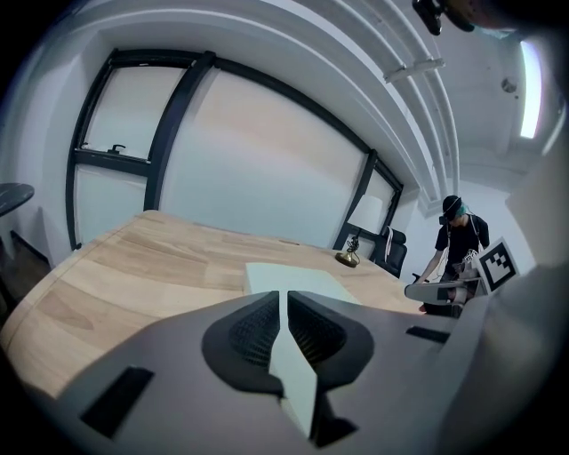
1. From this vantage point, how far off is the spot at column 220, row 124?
~0.693 meters.
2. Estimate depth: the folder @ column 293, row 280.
~0.275 meters.
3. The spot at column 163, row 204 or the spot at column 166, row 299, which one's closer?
The spot at column 166, row 299.
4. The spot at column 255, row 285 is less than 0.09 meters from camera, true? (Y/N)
N.
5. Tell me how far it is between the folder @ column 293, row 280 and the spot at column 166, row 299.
~0.244 meters.
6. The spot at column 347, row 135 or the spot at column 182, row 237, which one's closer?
The spot at column 182, row 237.
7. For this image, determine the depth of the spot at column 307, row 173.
~1.028 meters.
